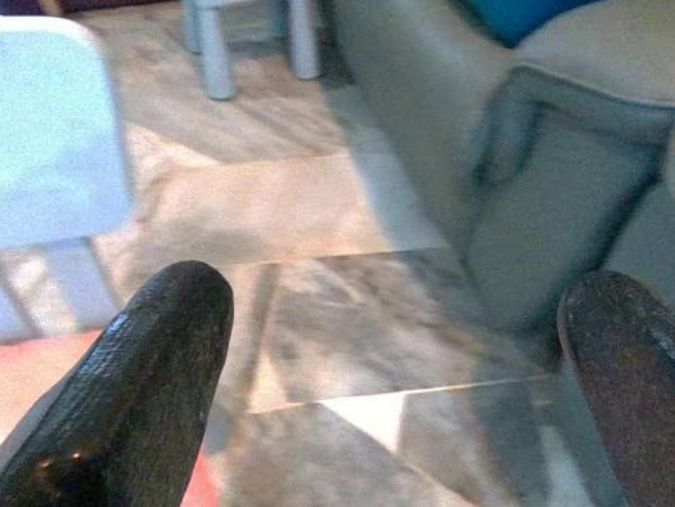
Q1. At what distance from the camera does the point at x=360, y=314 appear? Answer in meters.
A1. Roughly 0.990 meters.

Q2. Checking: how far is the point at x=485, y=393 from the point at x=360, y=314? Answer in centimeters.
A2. 26.6 centimeters or so.

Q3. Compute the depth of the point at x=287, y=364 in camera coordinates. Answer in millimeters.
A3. Approximately 929 millimeters.

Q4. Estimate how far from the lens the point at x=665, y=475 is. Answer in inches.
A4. Looks like 2.7 inches.

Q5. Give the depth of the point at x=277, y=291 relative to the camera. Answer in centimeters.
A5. 102.6 centimeters or so.

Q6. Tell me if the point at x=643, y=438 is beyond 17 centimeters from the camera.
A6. No

